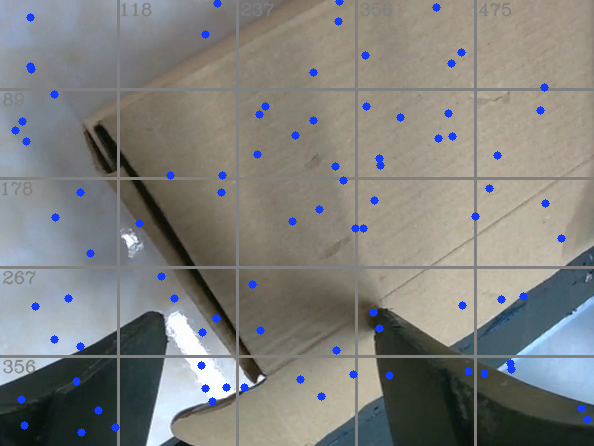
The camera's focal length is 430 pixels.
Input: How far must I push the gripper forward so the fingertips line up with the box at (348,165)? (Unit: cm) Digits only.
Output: 2.1
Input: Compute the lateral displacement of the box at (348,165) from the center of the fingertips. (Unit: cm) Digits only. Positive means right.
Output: +2.3
